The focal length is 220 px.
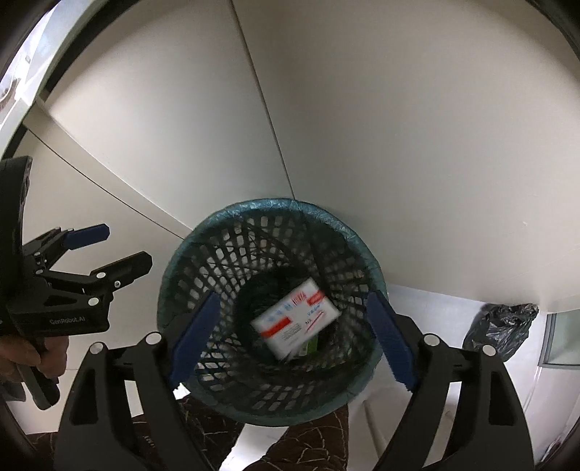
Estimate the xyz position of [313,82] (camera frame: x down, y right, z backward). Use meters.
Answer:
(-0.091, 0.011, -0.109)

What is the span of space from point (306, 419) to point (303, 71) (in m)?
0.305

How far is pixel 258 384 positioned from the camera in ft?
0.881

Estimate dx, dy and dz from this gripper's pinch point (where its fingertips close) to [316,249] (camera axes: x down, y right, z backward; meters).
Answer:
(-0.017, 0.031, -0.213)

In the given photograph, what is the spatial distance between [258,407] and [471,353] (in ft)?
0.804

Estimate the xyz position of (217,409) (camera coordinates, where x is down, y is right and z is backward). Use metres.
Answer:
(0.198, -0.089, -0.187)

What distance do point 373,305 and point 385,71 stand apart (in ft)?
0.396

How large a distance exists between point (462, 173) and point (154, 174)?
0.419 metres

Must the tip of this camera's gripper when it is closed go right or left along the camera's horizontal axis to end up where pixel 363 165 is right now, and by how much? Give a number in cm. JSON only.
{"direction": "right", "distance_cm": 5.5}

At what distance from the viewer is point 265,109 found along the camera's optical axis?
144 mm

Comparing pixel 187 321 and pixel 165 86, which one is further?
pixel 165 86

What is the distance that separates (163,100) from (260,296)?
0.416m

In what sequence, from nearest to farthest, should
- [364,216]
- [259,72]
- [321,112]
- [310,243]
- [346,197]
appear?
[259,72] → [321,112] → [346,197] → [364,216] → [310,243]

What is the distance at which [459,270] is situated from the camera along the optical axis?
0.335m

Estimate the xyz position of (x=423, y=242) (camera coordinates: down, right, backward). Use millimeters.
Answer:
(8, 173, -269)

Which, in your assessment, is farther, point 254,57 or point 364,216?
point 364,216

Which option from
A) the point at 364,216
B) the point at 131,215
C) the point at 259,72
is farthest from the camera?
the point at 131,215

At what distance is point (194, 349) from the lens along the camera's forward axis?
75mm

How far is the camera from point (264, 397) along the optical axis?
0.233 metres

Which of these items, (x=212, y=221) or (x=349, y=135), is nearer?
(x=349, y=135)

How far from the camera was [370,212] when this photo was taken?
0.245 metres

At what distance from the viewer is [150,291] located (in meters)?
0.577

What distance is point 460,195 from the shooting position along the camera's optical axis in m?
0.153

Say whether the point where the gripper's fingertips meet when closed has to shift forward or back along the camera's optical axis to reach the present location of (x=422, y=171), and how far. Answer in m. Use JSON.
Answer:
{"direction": "forward", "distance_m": 0.019}

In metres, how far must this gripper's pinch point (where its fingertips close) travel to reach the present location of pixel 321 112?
0.120

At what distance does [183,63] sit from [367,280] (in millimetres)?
276

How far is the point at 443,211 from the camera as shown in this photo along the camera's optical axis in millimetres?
187
